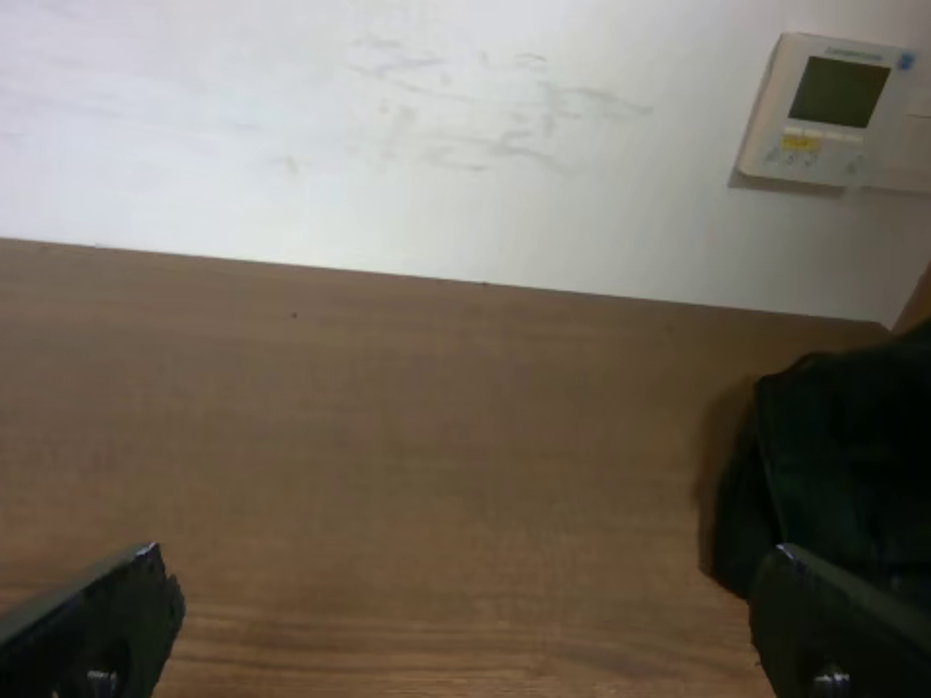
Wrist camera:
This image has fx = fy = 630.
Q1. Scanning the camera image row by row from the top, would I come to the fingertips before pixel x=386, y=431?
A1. No.

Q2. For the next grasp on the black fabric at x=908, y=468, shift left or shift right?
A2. Easy: right.

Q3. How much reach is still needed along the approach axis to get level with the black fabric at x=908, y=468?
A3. Around 7.4 in forward.

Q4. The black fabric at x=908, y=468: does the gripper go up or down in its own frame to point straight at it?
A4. Go down.

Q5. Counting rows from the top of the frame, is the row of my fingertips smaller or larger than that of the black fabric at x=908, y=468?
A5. The row number is larger for the fingertips.

